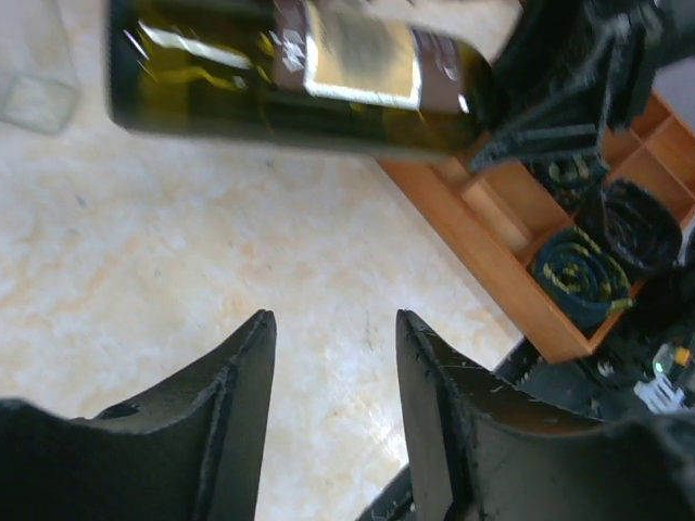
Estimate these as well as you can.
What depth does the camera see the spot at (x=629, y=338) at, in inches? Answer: It's roughly 17.2 inches from the lens.
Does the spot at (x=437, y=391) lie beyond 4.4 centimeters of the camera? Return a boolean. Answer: true
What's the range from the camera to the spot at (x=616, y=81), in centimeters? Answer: Roughly 25.1 centimeters from the viewpoint.
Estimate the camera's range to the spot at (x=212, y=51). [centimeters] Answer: About 19.7 centimeters from the camera.
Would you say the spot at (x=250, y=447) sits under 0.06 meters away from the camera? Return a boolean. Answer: false
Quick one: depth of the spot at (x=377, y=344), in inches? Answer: Looks like 15.2 inches.
